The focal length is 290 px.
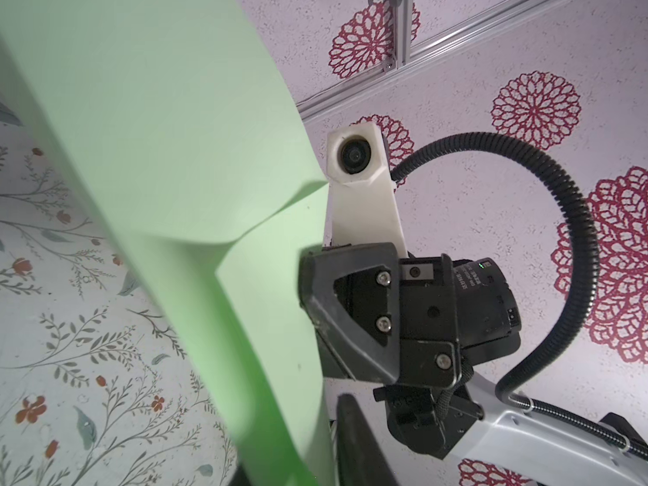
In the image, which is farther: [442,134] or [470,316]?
[442,134]

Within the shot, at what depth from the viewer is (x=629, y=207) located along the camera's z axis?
0.57 metres

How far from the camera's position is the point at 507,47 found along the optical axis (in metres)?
0.67

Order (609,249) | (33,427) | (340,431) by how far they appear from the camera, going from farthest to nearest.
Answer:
(609,249)
(33,427)
(340,431)

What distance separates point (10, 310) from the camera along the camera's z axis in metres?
0.20

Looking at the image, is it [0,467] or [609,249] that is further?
[609,249]

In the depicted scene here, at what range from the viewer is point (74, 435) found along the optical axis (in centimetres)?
21.1

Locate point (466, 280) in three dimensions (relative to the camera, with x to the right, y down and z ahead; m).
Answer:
(0.106, 0.027, 0.223)

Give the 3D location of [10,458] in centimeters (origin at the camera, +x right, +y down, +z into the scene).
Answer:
(-19.7, 12.7, 17.6)

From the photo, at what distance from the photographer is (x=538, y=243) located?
0.63 meters

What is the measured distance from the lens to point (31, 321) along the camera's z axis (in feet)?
0.67

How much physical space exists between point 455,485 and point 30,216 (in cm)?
85.5

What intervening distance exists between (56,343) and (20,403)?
41 mm

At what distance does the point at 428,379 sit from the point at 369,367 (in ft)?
0.11

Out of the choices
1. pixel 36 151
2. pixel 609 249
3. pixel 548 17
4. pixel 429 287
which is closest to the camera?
pixel 429 287

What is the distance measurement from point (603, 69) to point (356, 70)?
50.5 cm

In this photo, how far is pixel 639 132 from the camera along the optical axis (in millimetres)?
583

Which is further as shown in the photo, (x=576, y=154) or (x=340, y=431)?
(x=576, y=154)

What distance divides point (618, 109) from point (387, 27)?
1.586ft

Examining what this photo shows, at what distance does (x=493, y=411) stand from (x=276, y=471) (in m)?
0.27

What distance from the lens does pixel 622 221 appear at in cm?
57.2

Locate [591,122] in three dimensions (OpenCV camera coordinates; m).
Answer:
(0.539, -0.228, 0.607)

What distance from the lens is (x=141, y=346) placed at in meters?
0.28
